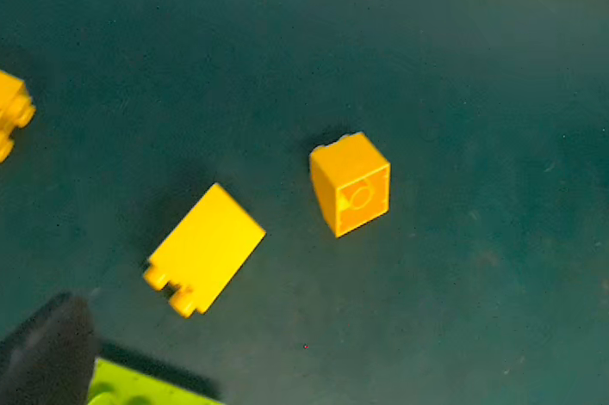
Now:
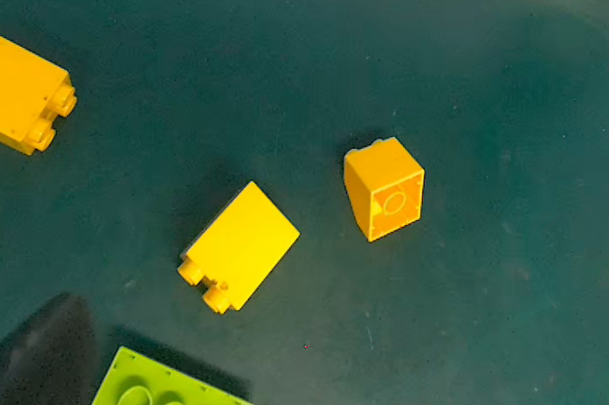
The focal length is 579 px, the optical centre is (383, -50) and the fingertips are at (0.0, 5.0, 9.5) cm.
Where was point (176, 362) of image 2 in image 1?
[144, 367]
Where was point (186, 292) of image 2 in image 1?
[152, 297]
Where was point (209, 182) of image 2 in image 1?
[173, 186]
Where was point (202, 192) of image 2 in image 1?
[166, 196]
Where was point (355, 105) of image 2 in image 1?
[320, 102]
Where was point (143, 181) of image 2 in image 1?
[105, 189]
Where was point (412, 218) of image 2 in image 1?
[379, 212]
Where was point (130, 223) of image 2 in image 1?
[93, 230]
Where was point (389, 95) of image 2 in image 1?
[354, 91]
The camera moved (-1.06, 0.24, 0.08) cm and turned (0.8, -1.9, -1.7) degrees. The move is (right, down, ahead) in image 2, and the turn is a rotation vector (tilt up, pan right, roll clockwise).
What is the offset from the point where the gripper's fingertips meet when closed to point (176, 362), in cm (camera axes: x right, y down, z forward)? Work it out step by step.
Match in image 1: (144, 367)
Lens distortion: small
Corrected for the turn = (144, 367) rotated by (-0.8, 1.9, 1.7) degrees = (152, 367)
Shift in x = 152 - 176 = -24 px
Pixels from centre = 152 - 383 = -231 px
Depth = (focal length * move right - pixels from centre * move ahead) / shift = (579 * (-1.06) - (-231) * 0.08) / (-24) = (-613.74 - (-18.48)) / (-24) = -595.26 / (-24) = 24.8 cm
Right of the camera ~ -8.9 cm
Down from the camera ~ 16.5 cm
Offset = (right, down, depth) - fingertips = (-8.9, 16.5, 24.8) - (0.0, 5.0, 9.5) = (-8.9, 11.5, 15.3) cm
Between the fingers? no
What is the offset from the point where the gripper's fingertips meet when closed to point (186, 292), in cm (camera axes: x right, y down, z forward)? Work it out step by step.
Match in image 1: (152, 297)
Lens distortion: small
Corrected for the turn = (152, 297) rotated by (-0.8, 1.9, 1.7) degrees = (162, 297)
Shift in x = 162 - 186 = -24 px
Pixels from centre = 162 - 383 = -221 px
Depth = (focal length * move right - pixels from centre * move ahead) / shift = (579 * (-1.06) - (-221) * 0.08) / (-24) = (-613.74 - (-17.68)) / (-24) = -596.06 / (-24) = 24.8 cm
Right of the camera ~ -8.5 cm
Down from the camera ~ 13.7 cm
Offset = (right, down, depth) - fingertips = (-8.5, 13.7, 24.8) - (0.0, 5.0, 9.5) = (-8.5, 8.7, 15.3) cm
Between the fingers? no
